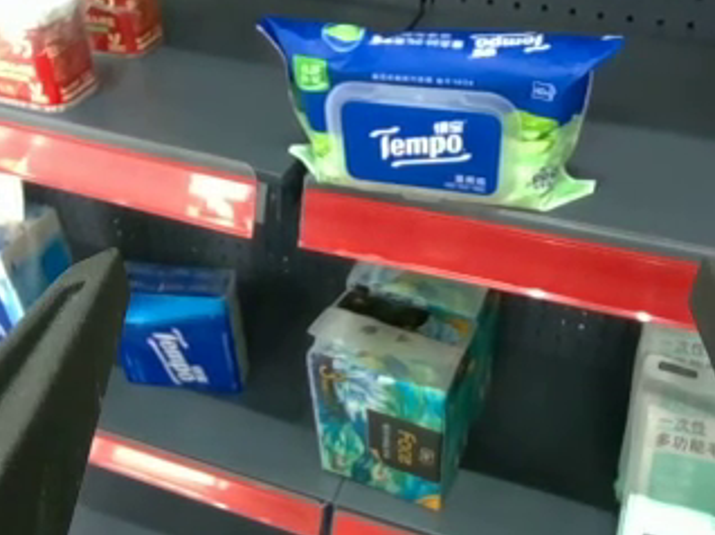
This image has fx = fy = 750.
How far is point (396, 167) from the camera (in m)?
0.451
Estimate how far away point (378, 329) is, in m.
0.657
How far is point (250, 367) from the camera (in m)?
0.865
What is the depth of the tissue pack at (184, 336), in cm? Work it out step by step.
Real size: about 13.3 cm
Edges: (180, 386), (190, 267)
Apparent size = sqrt((190 - 180)^2 + (386 - 267)^2) = 119 px
Distance from the camera = focal length * real size / apparent size = 750 * 13.3 / 119 = 83.8 cm
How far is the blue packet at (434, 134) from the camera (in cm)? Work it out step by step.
Real size: about 9.5 cm
Edges: (431, 196), (440, 30)
Apparent size = sqrt((440 - 431)^2 + (196 - 30)^2) = 166 px
Distance from the camera = focal length * real size / apparent size = 750 * 9.5 / 166 = 42.9 cm
